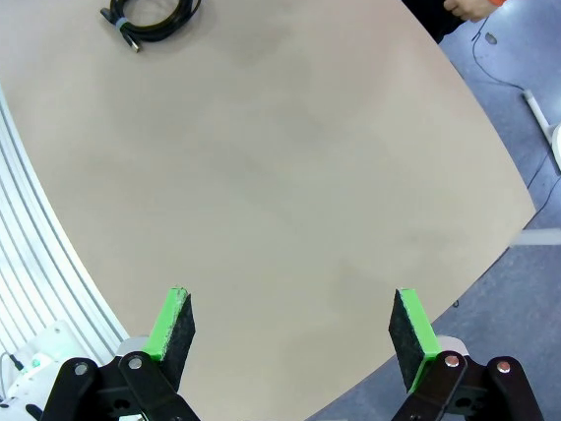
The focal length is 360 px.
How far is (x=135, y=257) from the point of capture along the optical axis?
0.408m

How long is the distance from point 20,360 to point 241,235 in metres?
0.491

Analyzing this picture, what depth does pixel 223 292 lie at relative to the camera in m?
0.418

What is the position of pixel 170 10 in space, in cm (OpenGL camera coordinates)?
(-15.6, 28.6, -44.0)

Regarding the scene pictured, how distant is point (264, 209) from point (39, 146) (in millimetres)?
318

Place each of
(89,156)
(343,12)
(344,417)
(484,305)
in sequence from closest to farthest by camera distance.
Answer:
(89,156) → (343,12) → (344,417) → (484,305)

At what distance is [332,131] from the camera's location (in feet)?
1.481

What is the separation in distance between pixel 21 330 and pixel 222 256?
44.5 centimetres

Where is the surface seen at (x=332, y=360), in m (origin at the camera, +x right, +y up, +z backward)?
(0.066, -0.191, -0.426)

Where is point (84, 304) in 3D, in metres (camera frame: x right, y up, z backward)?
(-0.331, -0.158, -0.528)

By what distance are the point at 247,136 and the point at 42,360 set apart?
1.680ft

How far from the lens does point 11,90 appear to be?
401 mm

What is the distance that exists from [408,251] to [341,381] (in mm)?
192

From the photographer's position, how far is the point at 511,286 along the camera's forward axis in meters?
1.417

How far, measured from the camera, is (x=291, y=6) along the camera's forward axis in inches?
18.18

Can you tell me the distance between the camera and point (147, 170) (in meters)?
0.419

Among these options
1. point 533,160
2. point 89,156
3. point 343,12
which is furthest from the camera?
point 533,160

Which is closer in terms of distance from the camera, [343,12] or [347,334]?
[347,334]

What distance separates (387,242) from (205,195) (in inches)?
9.34

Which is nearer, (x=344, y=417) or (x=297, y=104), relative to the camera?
(x=297, y=104)

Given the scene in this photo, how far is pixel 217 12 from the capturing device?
44.7 cm

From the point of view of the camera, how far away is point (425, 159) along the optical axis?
46.5 centimetres

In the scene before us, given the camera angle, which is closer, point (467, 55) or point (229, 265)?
point (229, 265)
